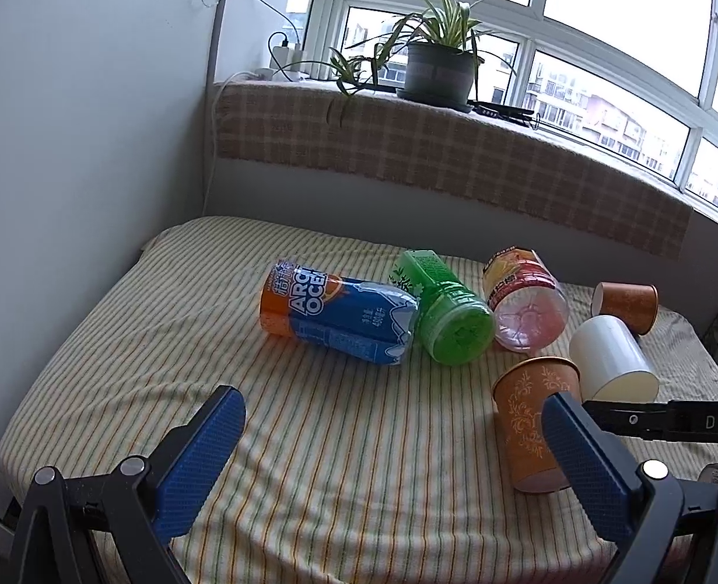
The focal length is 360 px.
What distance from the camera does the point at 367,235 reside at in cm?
60.4

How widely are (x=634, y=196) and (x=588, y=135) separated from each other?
33.88 inches

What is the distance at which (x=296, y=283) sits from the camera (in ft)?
0.934

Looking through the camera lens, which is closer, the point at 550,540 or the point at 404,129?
the point at 550,540

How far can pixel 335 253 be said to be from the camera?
0.456 meters

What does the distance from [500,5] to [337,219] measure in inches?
41.21

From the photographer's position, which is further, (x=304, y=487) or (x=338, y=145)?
(x=338, y=145)

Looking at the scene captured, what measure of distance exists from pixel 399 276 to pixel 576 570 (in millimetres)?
307

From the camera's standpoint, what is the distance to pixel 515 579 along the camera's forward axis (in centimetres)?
15.2

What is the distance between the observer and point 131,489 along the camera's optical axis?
0.192 feet

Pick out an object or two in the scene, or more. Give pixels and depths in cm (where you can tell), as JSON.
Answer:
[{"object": "cloth-covered window ledge", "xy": [445, 166]}, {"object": "potted plant", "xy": [438, 67], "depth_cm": 52.8}, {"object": "white cabinet", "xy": [56, 154]}]

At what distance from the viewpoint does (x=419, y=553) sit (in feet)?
0.546

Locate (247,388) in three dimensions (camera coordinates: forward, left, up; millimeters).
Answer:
(257, 85, -73)

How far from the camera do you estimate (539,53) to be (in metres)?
0.975

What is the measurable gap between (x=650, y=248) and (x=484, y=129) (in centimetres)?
41.0

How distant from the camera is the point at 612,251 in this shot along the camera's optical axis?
54.8 cm

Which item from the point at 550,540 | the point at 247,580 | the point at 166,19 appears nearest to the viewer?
the point at 247,580

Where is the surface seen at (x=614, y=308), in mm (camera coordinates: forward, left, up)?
(378, -326, -22)
